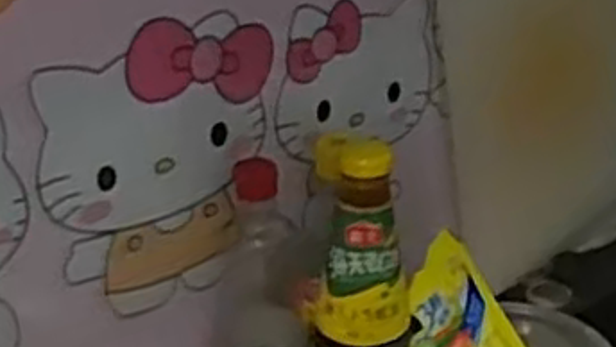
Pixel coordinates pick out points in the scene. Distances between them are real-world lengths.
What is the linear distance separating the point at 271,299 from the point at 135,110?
19.4 cm

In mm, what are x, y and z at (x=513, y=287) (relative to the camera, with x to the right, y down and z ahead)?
(195, 109, 1029)

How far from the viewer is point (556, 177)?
1.01m

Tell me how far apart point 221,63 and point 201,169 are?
0.248 feet

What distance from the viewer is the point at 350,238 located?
73.2cm

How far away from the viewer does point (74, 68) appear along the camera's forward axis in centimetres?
68.6

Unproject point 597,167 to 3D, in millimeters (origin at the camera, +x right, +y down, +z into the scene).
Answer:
(283, -6, 1048)

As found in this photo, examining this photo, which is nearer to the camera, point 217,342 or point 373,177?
point 373,177

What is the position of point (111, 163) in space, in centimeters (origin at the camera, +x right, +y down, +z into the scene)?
(-12.4, -0.6, 72.7)

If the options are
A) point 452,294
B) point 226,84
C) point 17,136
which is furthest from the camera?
point 452,294

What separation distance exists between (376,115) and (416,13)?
8.4 cm

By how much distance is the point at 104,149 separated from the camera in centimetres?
72.1

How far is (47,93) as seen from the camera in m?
0.68

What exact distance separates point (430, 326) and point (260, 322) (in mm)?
126

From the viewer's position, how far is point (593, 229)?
3.546 ft

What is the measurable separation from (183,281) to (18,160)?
165 millimetres

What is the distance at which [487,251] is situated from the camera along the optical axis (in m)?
1.00

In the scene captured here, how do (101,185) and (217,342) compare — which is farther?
(217,342)

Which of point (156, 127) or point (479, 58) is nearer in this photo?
point (156, 127)

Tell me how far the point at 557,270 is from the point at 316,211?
0.33 metres

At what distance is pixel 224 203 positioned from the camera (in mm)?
789

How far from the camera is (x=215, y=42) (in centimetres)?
74.0

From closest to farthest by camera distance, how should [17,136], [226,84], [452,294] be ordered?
[17,136]
[226,84]
[452,294]
